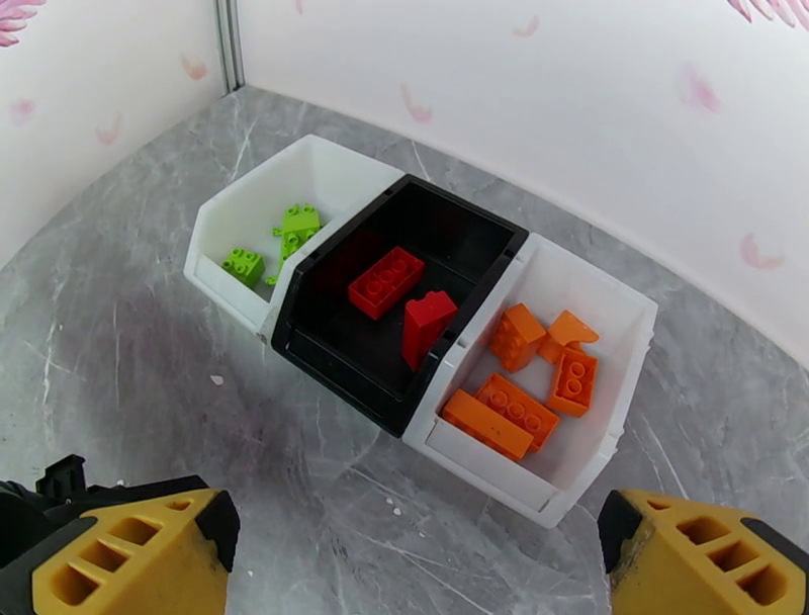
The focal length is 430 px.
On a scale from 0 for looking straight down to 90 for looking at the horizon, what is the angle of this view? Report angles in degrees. about 36 degrees
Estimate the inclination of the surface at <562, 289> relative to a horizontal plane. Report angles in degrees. about 86 degrees
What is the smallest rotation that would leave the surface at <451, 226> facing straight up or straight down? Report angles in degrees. about 89 degrees
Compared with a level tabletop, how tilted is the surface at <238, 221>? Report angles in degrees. about 89 degrees
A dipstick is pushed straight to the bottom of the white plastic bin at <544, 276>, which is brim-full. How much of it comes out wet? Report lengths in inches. about 3.0 in
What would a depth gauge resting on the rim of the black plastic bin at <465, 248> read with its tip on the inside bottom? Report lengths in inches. about 3.0 in
